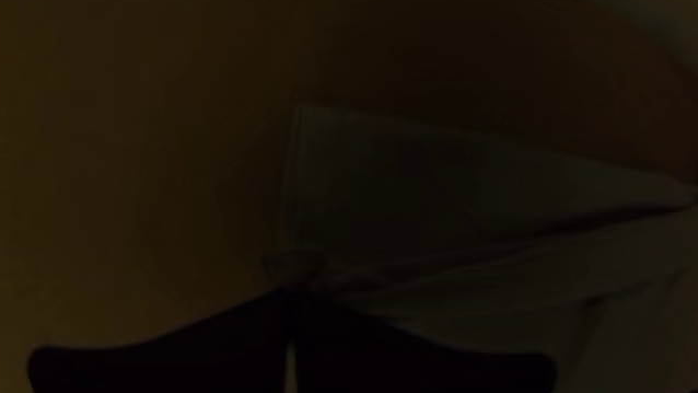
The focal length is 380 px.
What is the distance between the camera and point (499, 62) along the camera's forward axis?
0.772 feet

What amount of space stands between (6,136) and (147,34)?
0.099 meters

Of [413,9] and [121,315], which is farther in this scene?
[413,9]

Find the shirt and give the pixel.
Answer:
(490, 194)

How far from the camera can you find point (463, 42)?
0.763ft

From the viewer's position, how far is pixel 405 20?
226 millimetres

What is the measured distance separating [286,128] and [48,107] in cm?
12.9

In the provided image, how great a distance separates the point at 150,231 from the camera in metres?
0.144

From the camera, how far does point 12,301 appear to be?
0.114 meters

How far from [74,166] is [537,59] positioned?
0.309 m

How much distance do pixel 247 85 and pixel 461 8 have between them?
17.4 cm

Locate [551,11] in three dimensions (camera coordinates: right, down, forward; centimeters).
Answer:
(20.1, -17.3, 29.3)

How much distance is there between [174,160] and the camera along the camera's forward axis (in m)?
0.157

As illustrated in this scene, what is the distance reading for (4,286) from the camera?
115mm

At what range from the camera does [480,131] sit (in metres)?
0.206

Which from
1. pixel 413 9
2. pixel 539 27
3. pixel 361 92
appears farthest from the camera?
pixel 539 27

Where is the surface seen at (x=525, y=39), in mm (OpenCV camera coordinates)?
(143, -121, 257)
